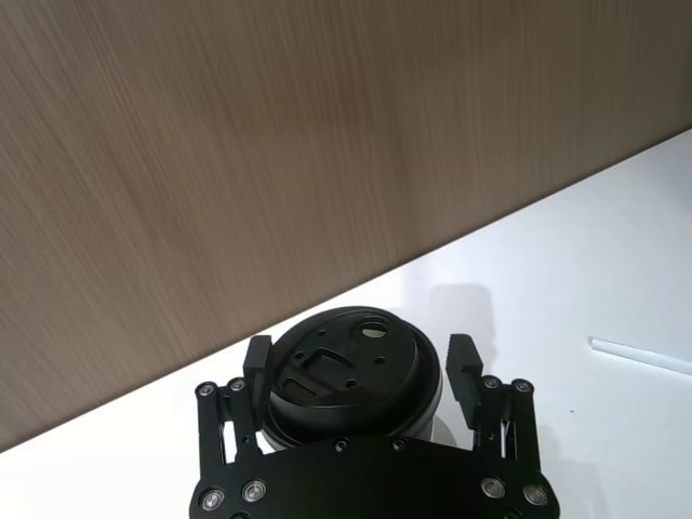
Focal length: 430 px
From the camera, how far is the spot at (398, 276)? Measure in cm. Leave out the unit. 43.4
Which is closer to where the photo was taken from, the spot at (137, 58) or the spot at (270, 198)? spot at (137, 58)
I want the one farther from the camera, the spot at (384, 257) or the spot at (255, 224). spot at (384, 257)
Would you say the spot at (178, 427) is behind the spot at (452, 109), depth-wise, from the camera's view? no
